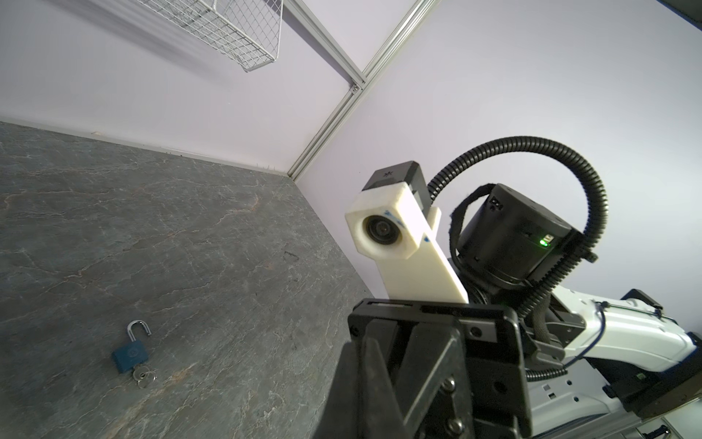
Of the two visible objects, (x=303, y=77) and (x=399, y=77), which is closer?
(x=303, y=77)

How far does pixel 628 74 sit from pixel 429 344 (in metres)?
0.816

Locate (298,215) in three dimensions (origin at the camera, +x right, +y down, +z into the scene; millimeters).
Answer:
(-173, -2, 749)

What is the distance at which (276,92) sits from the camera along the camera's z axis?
0.650m

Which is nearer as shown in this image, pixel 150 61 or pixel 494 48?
pixel 150 61

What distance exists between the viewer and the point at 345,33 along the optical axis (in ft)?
2.109

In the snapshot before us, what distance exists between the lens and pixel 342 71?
2.446 feet

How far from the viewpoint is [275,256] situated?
558 millimetres

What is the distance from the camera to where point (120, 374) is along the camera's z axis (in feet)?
0.867

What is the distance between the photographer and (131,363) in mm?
268

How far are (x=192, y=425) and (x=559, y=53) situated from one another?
3.185 ft

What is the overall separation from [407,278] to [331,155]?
76.3 centimetres

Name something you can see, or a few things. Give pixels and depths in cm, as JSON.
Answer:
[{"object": "table", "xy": [227, 228], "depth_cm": 51.2}]

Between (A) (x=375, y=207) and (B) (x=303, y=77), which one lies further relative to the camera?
(B) (x=303, y=77)

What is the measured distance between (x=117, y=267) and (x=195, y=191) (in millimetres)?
221

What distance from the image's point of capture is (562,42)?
60.8 centimetres

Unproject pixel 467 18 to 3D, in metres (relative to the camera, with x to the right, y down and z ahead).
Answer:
(0.316, -0.523, 0.696)

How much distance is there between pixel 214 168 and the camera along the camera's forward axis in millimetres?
611
